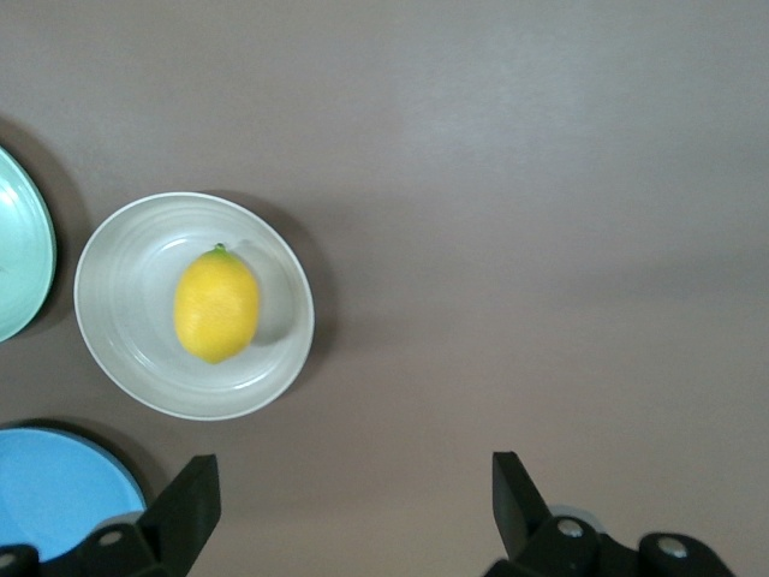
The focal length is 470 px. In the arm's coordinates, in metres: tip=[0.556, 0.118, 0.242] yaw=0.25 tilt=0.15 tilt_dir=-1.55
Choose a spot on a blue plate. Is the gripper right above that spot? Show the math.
Blue plate: at (54, 493)
Where the gripper would land: (381, 285)
Error right in the picture ~ -0.321 m
Error up in the picture ~ -0.206 m
Picture right, in the arm's axes = (cos(yaw), sin(yaw)) = (cos(0.25), sin(0.25)) = (0.969, 0.247)
Picture up, in the arm's axes = (-sin(yaw), cos(yaw)) = (-0.247, 0.969)
Move = error right * picture right + error up * picture up = -0.321 * (0.969, 0.247) + (-0.206) * (-0.247, 0.969) = (-0.260, -0.279) m
Goal = tip + move = (0.556, 0.118) + (-0.260, -0.279) = (0.296, -0.161) m
Distance to move = sqrt((-0.260)**2 + (-0.279)**2) = 0.381 m
Lined up (within 0.02 m)? 0.381 >= 0.02, so no
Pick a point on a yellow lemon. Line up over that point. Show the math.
Yellow lemon: at (216, 305)
Where the gripper would land: (381, 285)
Error right in the picture ~ -0.119 m
Error up in the picture ~ 0.002 m
Picture right, in the arm's axes = (cos(yaw), sin(yaw)) = (cos(0.25), sin(0.25)) = (0.969, 0.247)
Picture up, in the arm's axes = (-sin(yaw), cos(yaw)) = (-0.247, 0.969)
Move = error right * picture right + error up * picture up = -0.119 * (0.969, 0.247) + 0.002 * (-0.247, 0.969) = (-0.116, -0.027) m
Goal = tip + move = (0.556, 0.118) + (-0.116, -0.027) = (0.440, 0.091) m
Distance to move = sqrt((-0.116)**2 + (-0.027)**2) = 0.119 m
Lined up already (within 0.02 m)? 0.119 >= 0.02, so no
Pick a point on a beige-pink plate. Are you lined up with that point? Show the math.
Beige-pink plate: at (126, 284)
Where the gripper would land: (381, 285)
Error right in the picture ~ -0.218 m
Error up in the picture ~ 0.004 m
Picture right, in the arm's axes = (cos(yaw), sin(yaw)) = (cos(0.25), sin(0.25)) = (0.969, 0.247)
Picture up, in the arm's axes = (-sin(yaw), cos(yaw)) = (-0.247, 0.969)
Move = error right * picture right + error up * picture up = -0.218 * (0.969, 0.247) + 0.004 * (-0.247, 0.969) = (-0.212, -0.050) m
Goal = tip + move = (0.556, 0.118) + (-0.212, -0.050) = (0.344, 0.068) m
Distance to move = sqrt((-0.212)**2 + (-0.050)**2) = 0.218 m
Lined up (within 0.02 m)? 0.218 >= 0.02, so no
